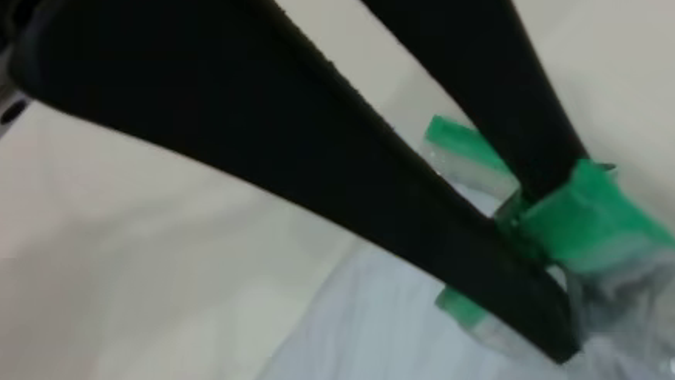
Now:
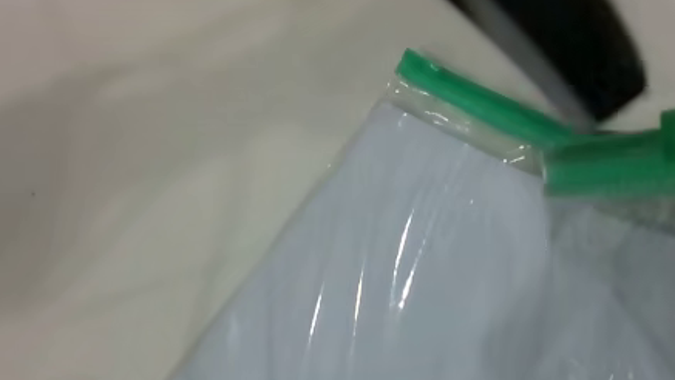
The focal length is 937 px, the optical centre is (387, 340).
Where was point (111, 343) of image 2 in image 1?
out of view
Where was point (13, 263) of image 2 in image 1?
[5, 377]
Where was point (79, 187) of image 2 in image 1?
[62, 299]
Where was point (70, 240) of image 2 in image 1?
[56, 349]
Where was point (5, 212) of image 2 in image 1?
out of view
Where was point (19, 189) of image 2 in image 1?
[7, 307]
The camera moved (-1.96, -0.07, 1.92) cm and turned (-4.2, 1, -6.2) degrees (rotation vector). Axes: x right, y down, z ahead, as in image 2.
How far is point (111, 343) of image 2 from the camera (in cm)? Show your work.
In image 1: out of view, so can't triangulate
Estimated depth ≈ 37.6 cm
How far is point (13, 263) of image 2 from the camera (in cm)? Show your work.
In image 1: (5, 377)
Lens distortion: small
With the camera's turn undone = (5, 377) rotated by (4.2, -1, 6.2) degrees = (-13, 266)
Disparity in x = -13 − 13 = -26 px
Pixels from centre = -13 − 387 = -400 px
Depth = (focal length × move right − pixels from centre × move ahead) ÷ disparity = (937 × (-1.96) − (-400) × 1.92) ÷ (-26) = (-1836.52 − (-768)) ÷ (-26) = -1068.52 ÷ (-26) = 41.1 cm
